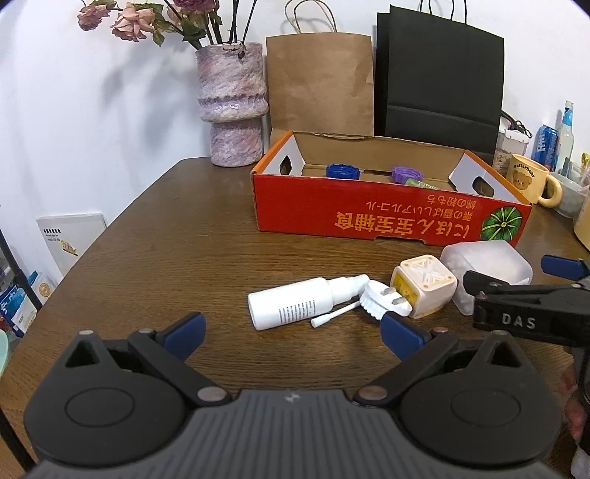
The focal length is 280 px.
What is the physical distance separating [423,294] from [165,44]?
0.690 meters

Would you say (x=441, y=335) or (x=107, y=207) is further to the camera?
(x=107, y=207)

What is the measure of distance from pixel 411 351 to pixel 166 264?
0.253 m

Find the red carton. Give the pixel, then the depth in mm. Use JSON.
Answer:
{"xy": [387, 217], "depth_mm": 277}

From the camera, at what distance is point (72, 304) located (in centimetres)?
21.5

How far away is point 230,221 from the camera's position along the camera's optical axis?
34.1 centimetres

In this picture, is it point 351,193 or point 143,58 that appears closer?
point 351,193

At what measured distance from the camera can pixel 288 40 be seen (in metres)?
0.424

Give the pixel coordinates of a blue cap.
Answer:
(342,171)

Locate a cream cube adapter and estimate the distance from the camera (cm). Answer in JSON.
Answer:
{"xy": [423, 286], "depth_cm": 19.2}

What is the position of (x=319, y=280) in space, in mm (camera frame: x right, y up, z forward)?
(19, -26, 208)

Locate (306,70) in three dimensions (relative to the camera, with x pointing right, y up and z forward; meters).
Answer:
(0.025, 0.336, 0.448)

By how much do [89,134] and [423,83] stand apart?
0.834 meters

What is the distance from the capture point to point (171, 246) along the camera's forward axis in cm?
29.8

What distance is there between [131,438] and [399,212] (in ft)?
0.930

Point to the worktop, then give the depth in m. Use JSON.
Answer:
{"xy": [177, 236], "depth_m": 0.315}

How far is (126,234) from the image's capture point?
0.324 metres

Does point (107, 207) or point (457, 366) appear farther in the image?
point (107, 207)

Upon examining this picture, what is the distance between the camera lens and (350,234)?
0.299 meters

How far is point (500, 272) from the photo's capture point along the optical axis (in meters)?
0.190

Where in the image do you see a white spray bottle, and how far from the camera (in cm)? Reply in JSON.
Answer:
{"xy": [295, 304], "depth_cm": 19.3}

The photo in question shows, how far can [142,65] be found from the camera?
48.0 cm

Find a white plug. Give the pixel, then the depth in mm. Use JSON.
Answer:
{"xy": [379, 297], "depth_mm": 195}
